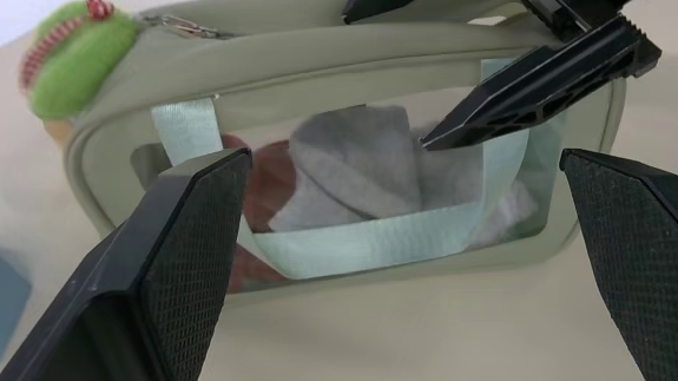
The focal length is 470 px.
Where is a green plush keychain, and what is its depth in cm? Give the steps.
Location: (71, 64)
Edge pixels: (31, 107), (110, 3)
Span in pixels = √((110 − 31)² + (107 − 3)²) = 131 px
True span ≈ 5.7 cm
Distance = focal length × true span ÷ span in pixels = 470 × 5.7 ÷ 131 = 20.5 cm
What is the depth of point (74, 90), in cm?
19.4
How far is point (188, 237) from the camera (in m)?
0.07
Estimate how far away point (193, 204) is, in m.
0.07
